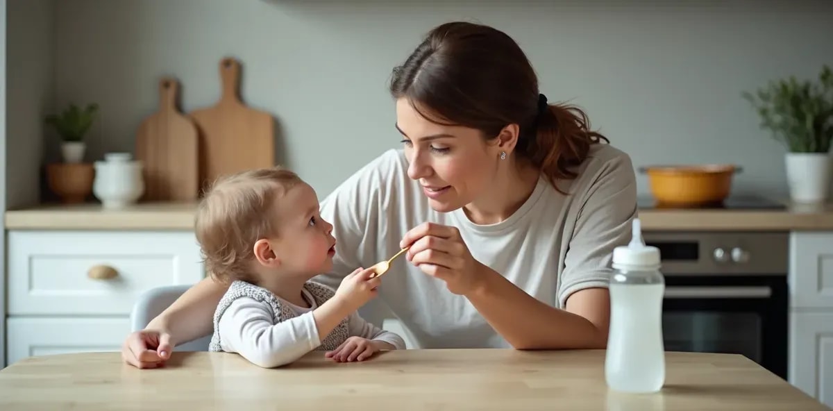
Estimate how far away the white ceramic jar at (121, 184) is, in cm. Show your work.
Opposite edges: (118, 152), (118, 208)
True size ≈ 17.4 cm
Apparent size = 208 − 152 = 56 px
Focal length ≈ 960 px
Depth = focal length × true size / apparent size = 960 × 17.4 / 56 = 298.3 cm
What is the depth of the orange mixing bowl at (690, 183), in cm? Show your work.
Opposite edges: (639, 170), (741, 169)
True size ≈ 30.8 cm
Apparent size = √((741 − 639)² + (170 − 169)²) = 102 px
Depth = focal length × true size / apparent size = 960 × 30.8 / 102 = 289.9 cm
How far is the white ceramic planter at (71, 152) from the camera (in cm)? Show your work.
Opposite edges: (60, 148), (86, 148)
True size ≈ 8.2 cm
Apparent size = 86 − 60 = 26 px
Depth = focal length × true size / apparent size = 960 × 8.2 / 26 = 302.8 cm
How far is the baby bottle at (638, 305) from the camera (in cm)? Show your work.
Opposite edges: (635, 218), (634, 392)
True size ≈ 21.3 cm
Apparent size = √((635 − 634)² + (392 − 218)²) = 174 px
Depth = focal length × true size / apparent size = 960 × 21.3 / 174 = 117.5 cm
